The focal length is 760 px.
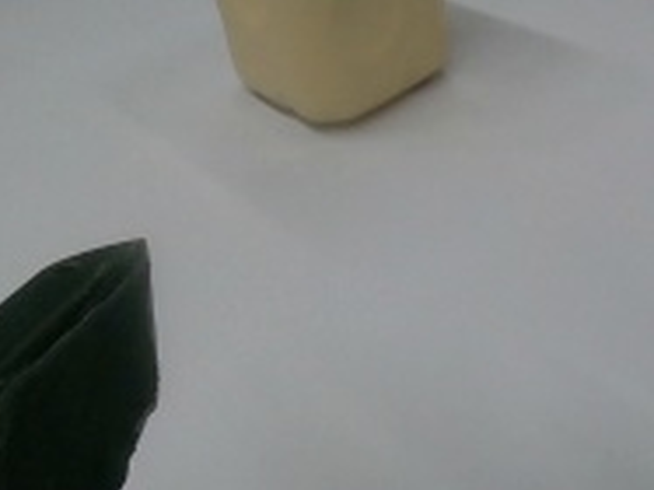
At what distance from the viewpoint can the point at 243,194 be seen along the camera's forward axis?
313 millimetres

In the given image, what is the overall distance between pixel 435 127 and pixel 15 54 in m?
0.255

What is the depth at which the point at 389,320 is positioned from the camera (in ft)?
0.819

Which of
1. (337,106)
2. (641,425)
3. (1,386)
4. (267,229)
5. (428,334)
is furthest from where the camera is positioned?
(337,106)

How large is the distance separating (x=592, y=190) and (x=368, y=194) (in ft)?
0.282

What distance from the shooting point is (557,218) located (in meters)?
0.272

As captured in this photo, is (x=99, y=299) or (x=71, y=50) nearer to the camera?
(x=99, y=299)

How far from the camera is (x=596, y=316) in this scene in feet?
0.776

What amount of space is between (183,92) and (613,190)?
0.700 ft

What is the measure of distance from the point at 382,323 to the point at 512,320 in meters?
0.042

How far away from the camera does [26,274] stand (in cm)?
29.6

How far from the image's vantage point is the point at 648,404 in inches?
8.26

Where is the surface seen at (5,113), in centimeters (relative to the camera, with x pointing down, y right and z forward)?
(-6.5, -15.9, 39.3)

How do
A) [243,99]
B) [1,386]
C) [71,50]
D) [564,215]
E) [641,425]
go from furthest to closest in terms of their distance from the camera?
1. [71,50]
2. [243,99]
3. [564,215]
4. [641,425]
5. [1,386]

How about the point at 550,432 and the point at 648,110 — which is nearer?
the point at 550,432

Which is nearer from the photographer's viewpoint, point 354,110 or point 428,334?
point 428,334

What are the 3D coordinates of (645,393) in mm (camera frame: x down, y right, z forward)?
(43, 92, 213)

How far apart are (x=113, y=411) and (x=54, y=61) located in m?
0.388

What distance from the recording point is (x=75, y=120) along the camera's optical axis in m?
0.377

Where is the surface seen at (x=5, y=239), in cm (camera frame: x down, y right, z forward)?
(-0.2, -12.7, 31.4)

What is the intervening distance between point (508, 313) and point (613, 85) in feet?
0.476

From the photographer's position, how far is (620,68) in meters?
0.341

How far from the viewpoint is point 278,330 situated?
25.4 cm
